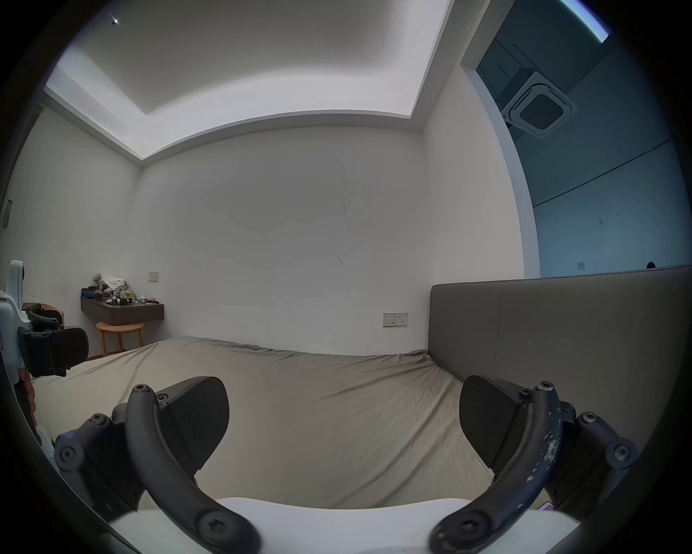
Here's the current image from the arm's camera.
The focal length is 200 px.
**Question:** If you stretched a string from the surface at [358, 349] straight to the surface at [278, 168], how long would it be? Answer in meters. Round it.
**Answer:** 1.5 metres

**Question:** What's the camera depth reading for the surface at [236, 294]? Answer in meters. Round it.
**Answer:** 1.4 metres

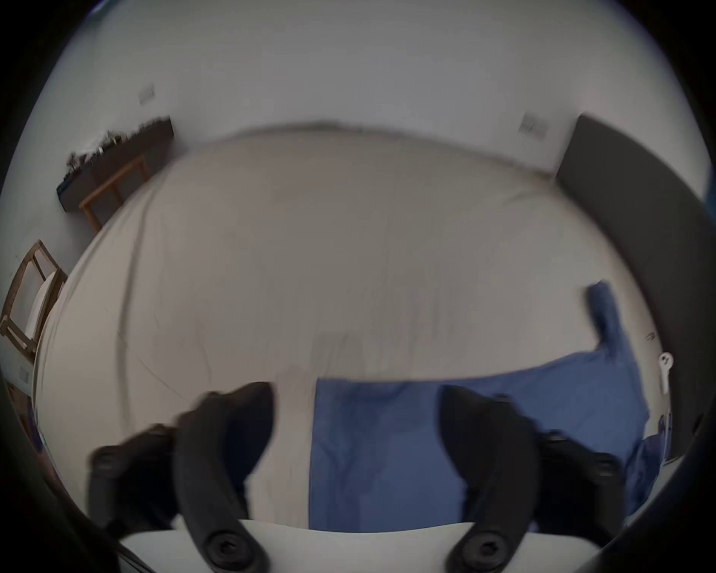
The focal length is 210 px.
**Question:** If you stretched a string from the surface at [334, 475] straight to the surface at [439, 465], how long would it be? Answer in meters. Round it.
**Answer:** 0.1 metres

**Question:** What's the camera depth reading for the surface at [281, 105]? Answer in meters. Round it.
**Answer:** 0.7 metres

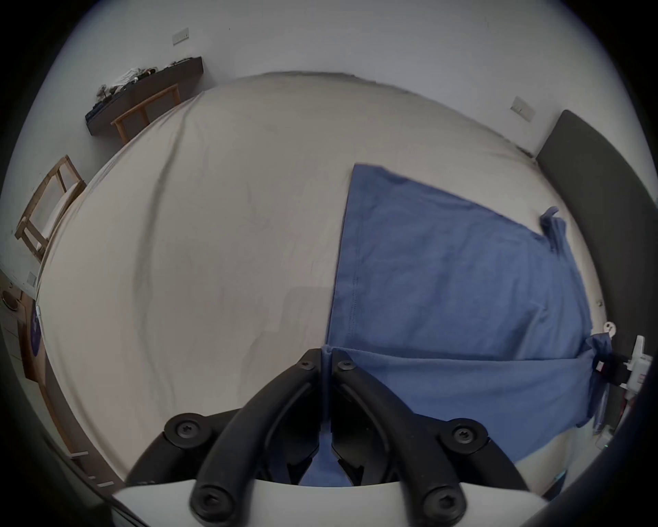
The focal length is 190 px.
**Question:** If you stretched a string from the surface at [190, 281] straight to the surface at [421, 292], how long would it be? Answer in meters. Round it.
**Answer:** 0.2 metres

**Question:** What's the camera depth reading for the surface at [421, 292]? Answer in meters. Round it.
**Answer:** 0.2 metres

